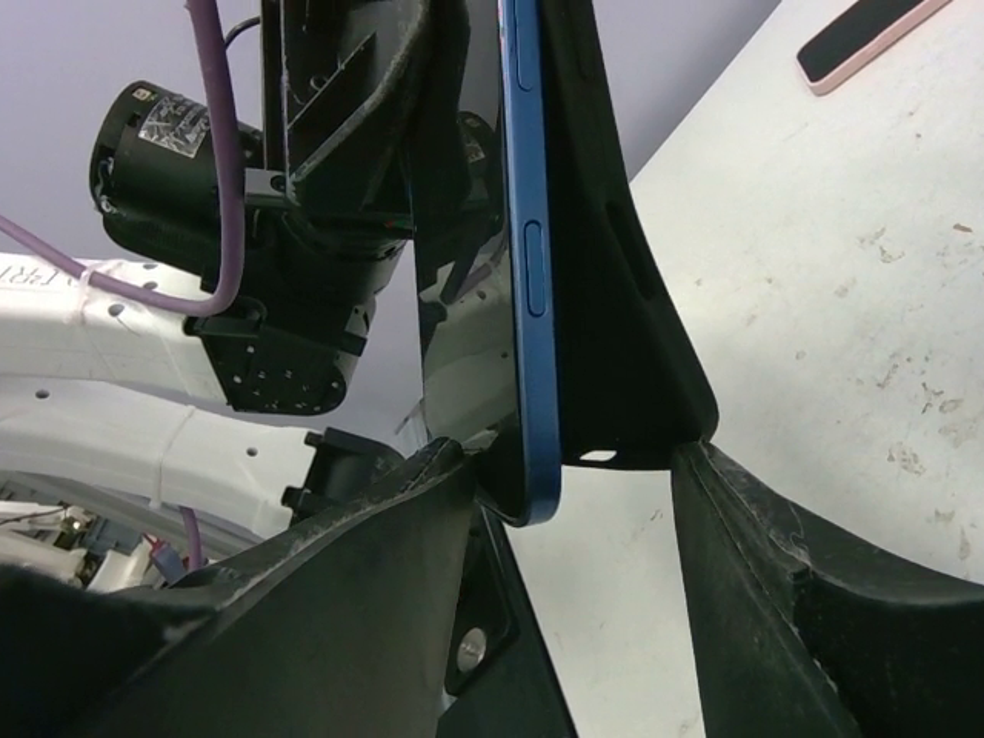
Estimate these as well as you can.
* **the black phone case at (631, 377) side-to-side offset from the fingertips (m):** right: 0.012
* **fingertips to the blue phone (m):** 0.058
